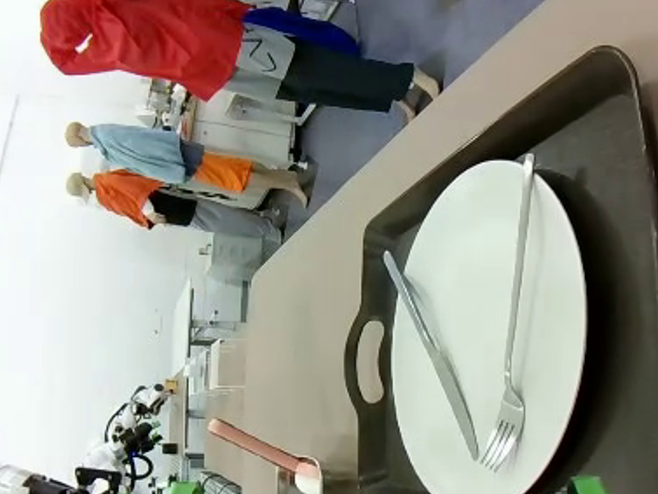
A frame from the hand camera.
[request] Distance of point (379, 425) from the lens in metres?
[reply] 0.61 m.
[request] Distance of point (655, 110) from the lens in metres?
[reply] 0.34 m.
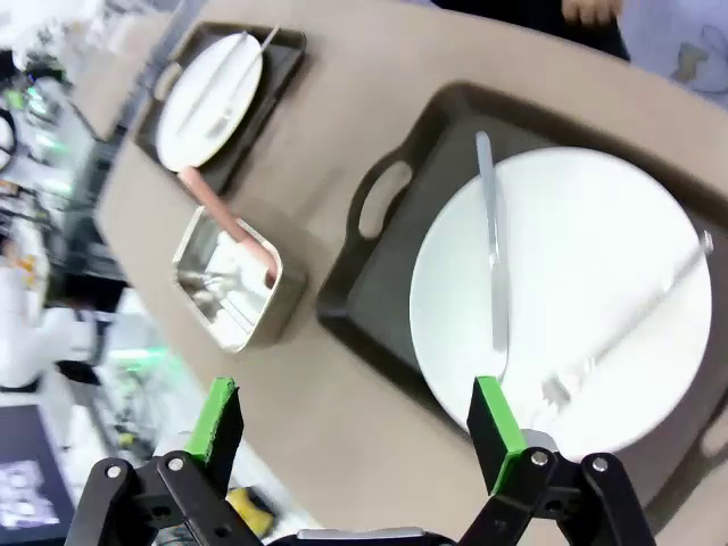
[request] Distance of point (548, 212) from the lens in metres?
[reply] 0.32 m.
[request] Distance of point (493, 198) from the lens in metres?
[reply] 0.34 m.
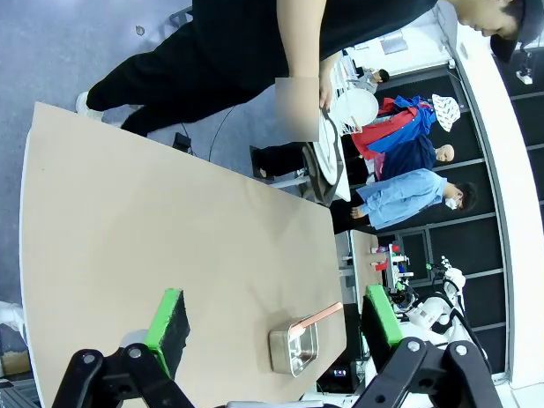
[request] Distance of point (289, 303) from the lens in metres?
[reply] 0.81 m.
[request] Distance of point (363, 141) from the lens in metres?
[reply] 2.00 m.
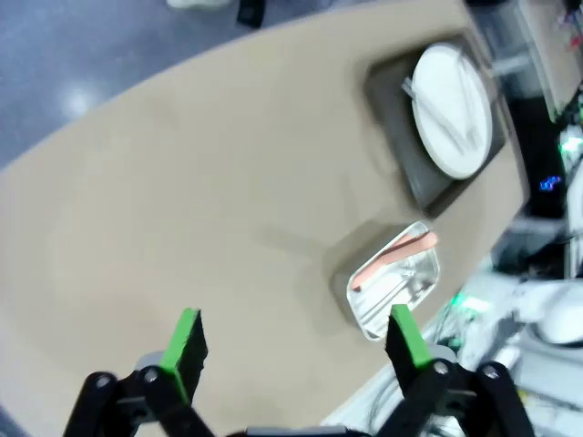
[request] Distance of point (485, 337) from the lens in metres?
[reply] 1.02 m.
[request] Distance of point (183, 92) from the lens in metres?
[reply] 0.38 m.
